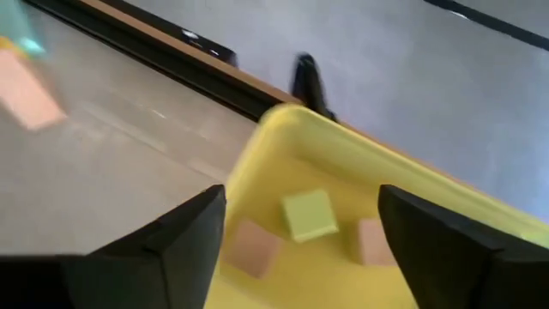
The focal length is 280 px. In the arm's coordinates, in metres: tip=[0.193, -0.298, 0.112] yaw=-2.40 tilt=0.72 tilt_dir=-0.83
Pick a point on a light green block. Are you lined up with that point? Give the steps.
Light green block: at (307, 207)
Spot straight below the gripper: (289, 225)
Error right in the picture ≈ 0.012 m
Error up in the picture ≈ 0.012 m
Picture right, in the arm's axes = (cos(yaw), sin(yaw)) = (cos(-2.40), sin(-2.40)) = (-0.737, -0.675)
Picture up, in the arm's axes = (-sin(yaw), cos(yaw)) = (0.675, -0.737)
Move = error right × picture right + error up × picture up = 0.012 × (-0.737, -0.675) + 0.012 × (0.675, -0.737) = (-0.001, -0.017) m
New position = tip + move = (0.193, -0.298) + (-0.001, -0.017) = (0.192, -0.315) m
Length of the move = √((-0.001)² + (-0.017)²) = 0.017 m
Lined up (within 0.02 m)? 0.017 < 0.02, so yes
